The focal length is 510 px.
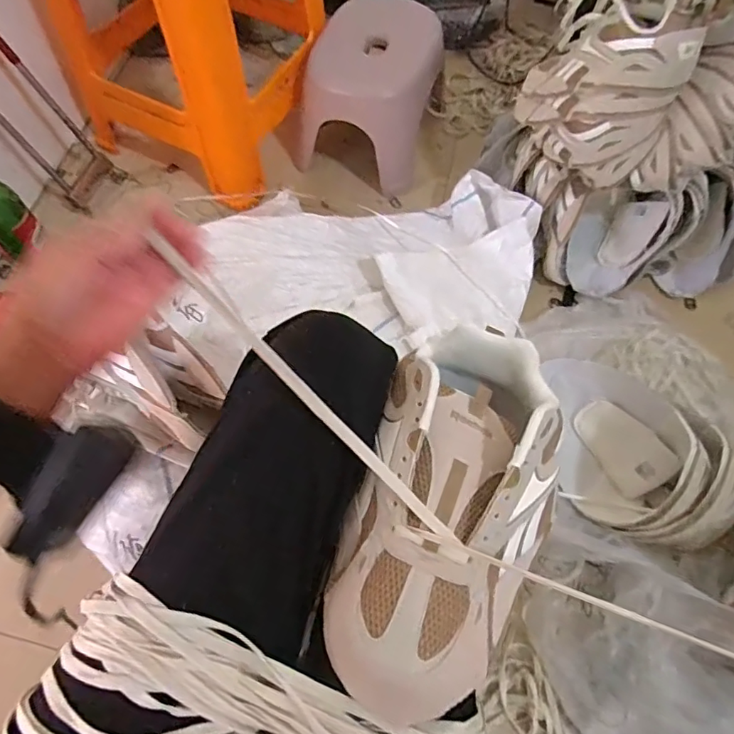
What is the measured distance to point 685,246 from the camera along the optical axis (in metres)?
0.888

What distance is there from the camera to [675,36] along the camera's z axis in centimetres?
59.9

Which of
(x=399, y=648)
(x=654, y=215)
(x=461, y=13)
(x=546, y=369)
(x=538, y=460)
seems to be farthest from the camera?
(x=461, y=13)

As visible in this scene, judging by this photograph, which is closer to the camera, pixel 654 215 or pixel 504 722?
pixel 504 722

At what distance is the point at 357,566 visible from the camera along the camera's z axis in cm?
34.5

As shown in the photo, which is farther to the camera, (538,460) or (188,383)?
(188,383)

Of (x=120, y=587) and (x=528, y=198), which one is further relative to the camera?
(x=528, y=198)

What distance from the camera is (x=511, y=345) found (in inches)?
16.02

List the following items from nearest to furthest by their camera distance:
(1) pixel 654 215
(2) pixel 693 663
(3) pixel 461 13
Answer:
(2) pixel 693 663, (1) pixel 654 215, (3) pixel 461 13

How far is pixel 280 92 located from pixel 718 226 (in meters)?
0.754

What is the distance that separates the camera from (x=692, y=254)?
2.882ft

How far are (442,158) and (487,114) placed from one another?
0.164m

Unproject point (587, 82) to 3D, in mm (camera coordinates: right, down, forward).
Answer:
(277, -357, 650)

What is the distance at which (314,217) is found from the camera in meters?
0.832

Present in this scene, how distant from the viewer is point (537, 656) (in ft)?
2.097

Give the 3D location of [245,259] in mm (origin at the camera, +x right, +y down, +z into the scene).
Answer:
(-178, -158, 747)

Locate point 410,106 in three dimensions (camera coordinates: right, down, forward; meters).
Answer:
(0.074, -0.445, 0.875)

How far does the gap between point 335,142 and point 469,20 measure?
1.527 ft

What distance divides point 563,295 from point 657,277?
16.5cm

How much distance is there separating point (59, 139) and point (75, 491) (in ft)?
2.266

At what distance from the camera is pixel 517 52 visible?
3.514ft

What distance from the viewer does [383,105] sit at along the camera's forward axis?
856 millimetres

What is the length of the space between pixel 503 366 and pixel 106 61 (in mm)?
889
